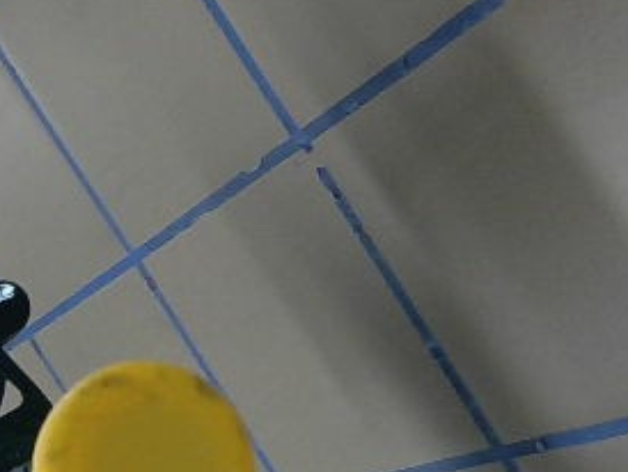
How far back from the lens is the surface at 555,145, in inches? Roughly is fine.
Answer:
The camera is 23 inches from the surface at 555,145.
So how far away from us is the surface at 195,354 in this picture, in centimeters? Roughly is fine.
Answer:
Somewhere near 87 centimeters.
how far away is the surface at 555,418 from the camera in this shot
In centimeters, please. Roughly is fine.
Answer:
Somewhere near 66 centimeters.
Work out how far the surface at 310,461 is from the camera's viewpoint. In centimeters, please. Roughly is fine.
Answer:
Close to 84 centimeters.
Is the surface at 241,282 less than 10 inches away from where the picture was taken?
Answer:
no
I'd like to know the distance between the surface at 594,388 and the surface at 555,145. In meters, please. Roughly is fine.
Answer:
Around 0.15 meters, point to point.
